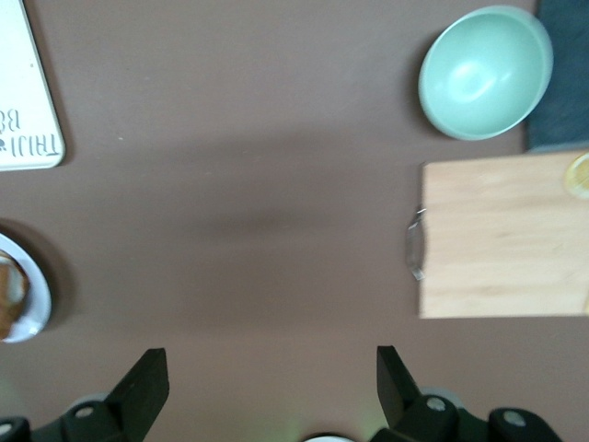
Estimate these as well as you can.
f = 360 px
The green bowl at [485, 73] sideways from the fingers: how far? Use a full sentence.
The lateral move that lines the hand up with the green bowl is 240 mm to the right.
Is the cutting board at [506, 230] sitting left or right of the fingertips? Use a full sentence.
To reach the cutting board at [506, 230], the hand has to go right.
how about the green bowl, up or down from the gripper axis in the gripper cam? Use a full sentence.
Aiming the end effector at the green bowl requires, in the camera image, a move up.
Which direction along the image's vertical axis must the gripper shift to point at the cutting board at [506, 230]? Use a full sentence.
For the fingers to point right at the cutting board at [506, 230], the wrist-cam view says move up.
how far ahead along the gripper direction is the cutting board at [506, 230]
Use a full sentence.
The forward offset of the cutting board at [506, 230] from the gripper's fingertips along the gripper's pointing direction is 317 mm.
